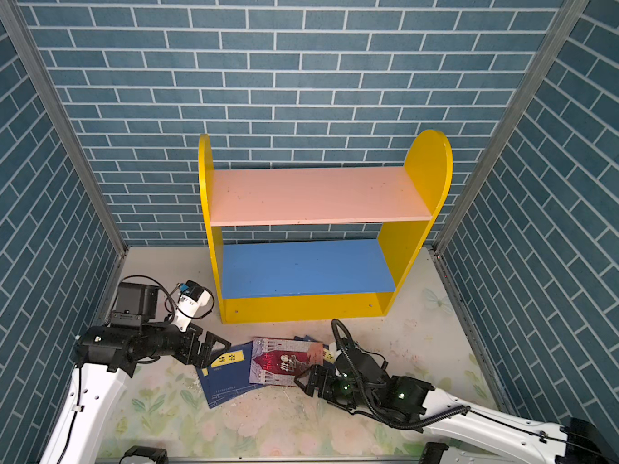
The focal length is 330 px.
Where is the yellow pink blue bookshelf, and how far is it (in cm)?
(262, 280), 93.9 cm
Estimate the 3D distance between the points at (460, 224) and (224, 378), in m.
0.953
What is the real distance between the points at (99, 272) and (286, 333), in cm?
67.1
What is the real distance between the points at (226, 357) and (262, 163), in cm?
58.8
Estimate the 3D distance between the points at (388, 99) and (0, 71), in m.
0.910
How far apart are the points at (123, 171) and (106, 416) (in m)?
0.822
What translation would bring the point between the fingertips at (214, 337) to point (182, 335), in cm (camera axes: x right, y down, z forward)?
-4.6, -2.1, -9.1
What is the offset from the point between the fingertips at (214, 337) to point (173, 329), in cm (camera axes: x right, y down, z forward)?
-6.1, -3.3, -9.8
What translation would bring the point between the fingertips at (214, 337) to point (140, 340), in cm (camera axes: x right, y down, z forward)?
-8.3, -3.1, -19.9
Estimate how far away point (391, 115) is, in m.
0.912
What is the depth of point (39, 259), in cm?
83.3
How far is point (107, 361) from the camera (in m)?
0.464
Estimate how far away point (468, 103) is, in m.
0.899
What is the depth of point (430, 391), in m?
0.568
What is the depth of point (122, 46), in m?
0.790
